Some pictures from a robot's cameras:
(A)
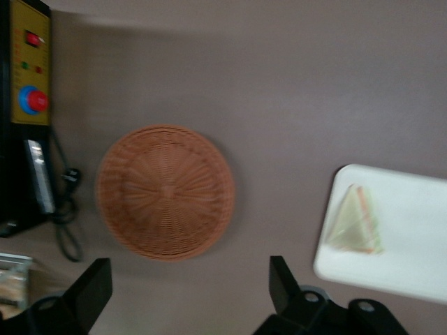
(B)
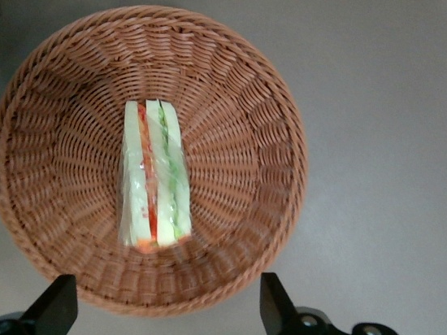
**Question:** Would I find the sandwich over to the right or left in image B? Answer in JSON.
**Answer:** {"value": "left"}

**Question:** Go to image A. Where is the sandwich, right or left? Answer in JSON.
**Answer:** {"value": "right"}

